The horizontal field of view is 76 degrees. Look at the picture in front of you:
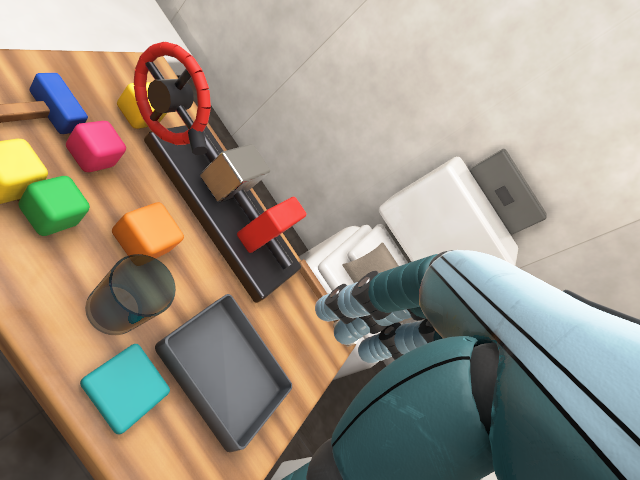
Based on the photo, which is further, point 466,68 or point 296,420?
point 466,68

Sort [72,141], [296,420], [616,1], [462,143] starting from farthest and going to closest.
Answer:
[462,143] → [616,1] → [296,420] → [72,141]

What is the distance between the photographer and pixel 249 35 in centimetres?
183.0

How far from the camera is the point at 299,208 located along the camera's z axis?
63.9 cm

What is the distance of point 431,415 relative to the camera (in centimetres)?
7.3

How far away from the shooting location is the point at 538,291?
8.3 centimetres

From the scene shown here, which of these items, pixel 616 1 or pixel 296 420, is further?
pixel 616 1

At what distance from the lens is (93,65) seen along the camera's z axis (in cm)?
61.2

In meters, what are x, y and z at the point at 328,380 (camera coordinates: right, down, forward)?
(0.014, 0.228, 0.669)

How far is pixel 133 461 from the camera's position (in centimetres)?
42.2

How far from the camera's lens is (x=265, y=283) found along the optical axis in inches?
24.78

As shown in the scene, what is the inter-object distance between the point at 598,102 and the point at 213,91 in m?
1.611

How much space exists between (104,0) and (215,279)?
5.450 feet

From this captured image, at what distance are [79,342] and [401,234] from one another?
1.296m

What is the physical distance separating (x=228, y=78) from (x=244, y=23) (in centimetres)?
25.5

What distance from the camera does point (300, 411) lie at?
601mm

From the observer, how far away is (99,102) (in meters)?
0.590

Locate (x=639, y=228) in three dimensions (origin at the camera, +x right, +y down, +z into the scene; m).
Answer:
(1.098, -0.040, 1.415)

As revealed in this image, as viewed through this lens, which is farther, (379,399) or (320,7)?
(320,7)

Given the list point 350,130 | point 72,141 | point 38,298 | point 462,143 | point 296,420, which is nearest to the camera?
point 38,298

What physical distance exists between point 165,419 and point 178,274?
0.182 meters

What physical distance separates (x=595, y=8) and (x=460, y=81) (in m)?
0.432

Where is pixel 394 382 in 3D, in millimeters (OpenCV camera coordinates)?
(14, 28, 80)
